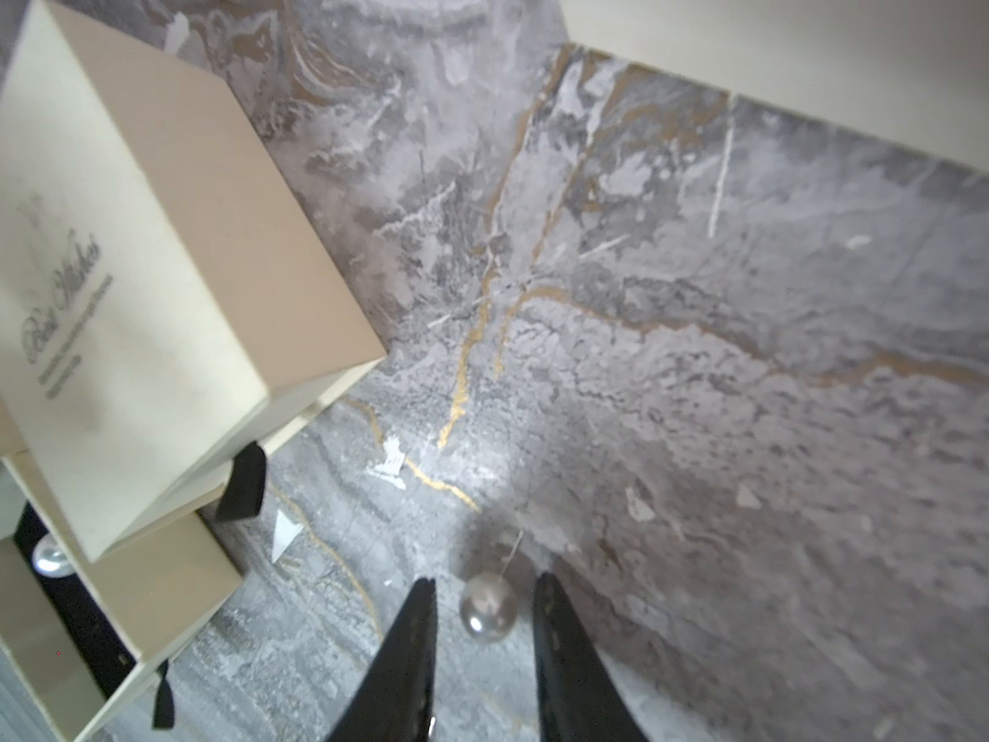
The cream cardboard box at column 160, row 313 is located 8.8 centimeters from the end effector's fingertips.
